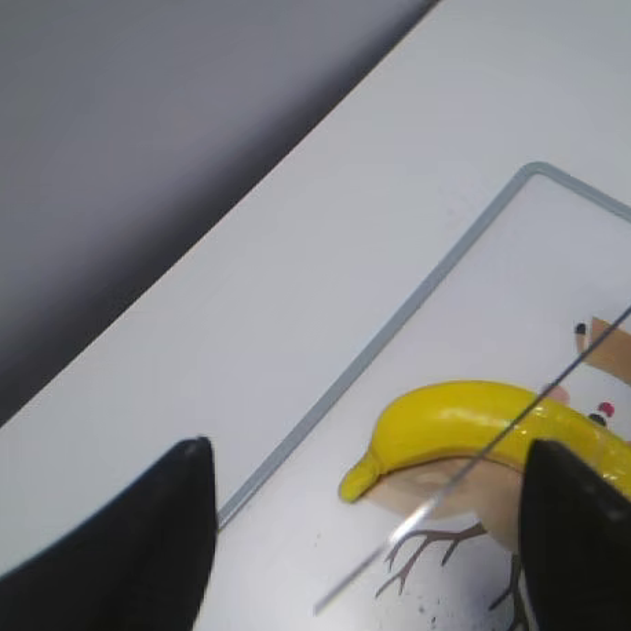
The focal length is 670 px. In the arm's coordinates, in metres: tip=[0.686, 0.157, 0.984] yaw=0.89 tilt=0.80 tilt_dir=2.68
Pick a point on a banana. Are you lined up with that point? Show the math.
Banana: at (452, 419)
Going straight down, the gripper lands at: (457, 566)
Error right in the picture: about 0.002 m
Error up in the picture: about 0.061 m
Picture right, in the arm's axes = (cos(yaw), sin(yaw)) = (cos(0.89), sin(0.89)) = (0.629, 0.777)
Picture up, in the arm's axes = (-sin(yaw), cos(yaw)) = (-0.777, 0.629)
Move = error right * picture right + error up * picture up = 0.002 * (0.629, 0.777) + 0.061 * (-0.777, 0.629) = (-0.046, 0.040) m
New position = tip + move = (0.686, 0.157) + (-0.046, 0.040) = (0.640, 0.197) m
Length of the move = sqrt((-0.046)^2 + 0.040^2) = 0.061 m
Lined up (within 0.02 m)? 0.061 >= 0.02, so no
